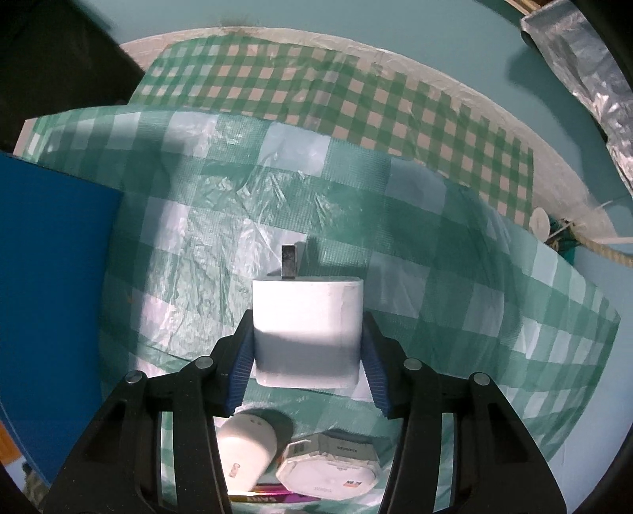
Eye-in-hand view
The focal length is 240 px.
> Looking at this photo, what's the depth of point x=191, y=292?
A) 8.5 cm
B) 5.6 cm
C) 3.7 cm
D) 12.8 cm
D
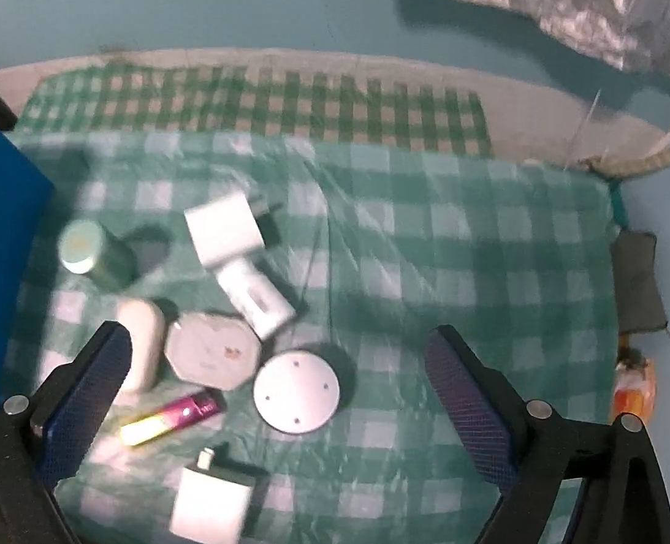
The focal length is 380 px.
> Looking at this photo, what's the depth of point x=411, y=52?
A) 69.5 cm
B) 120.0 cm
A
